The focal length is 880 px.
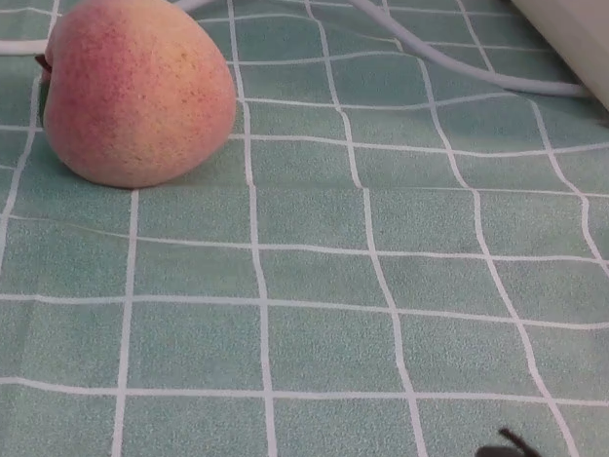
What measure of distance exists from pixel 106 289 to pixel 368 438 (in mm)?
104

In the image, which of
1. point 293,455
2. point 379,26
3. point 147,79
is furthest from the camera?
point 379,26

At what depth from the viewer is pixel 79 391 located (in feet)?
0.87

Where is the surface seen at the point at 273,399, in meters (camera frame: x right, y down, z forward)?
(-0.010, 0.055, 0.279)

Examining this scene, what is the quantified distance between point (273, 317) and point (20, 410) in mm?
94

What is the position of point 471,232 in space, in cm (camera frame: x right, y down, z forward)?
(6.9, 0.2, 37.2)

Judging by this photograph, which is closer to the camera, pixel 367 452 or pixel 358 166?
pixel 367 452

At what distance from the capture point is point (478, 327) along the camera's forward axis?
32.8cm

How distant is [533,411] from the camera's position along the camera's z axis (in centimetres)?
29.8

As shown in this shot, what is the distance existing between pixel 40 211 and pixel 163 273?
57mm

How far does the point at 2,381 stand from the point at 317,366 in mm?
102

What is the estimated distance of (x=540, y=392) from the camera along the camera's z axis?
1.003ft

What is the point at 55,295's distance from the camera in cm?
29.6

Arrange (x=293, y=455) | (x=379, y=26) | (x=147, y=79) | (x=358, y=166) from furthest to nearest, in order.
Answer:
(x=379, y=26)
(x=358, y=166)
(x=147, y=79)
(x=293, y=455)

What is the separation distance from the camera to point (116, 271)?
1.022 feet

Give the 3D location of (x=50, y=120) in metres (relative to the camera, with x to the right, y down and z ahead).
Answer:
(-0.096, -0.041, 0.332)

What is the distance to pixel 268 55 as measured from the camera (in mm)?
471

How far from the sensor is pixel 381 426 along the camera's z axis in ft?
0.92

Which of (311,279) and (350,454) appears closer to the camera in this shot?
(350,454)

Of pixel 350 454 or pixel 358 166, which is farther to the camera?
pixel 358 166

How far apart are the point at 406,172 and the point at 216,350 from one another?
14.9 cm

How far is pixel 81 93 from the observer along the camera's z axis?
31.9 cm

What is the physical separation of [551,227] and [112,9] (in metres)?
0.20
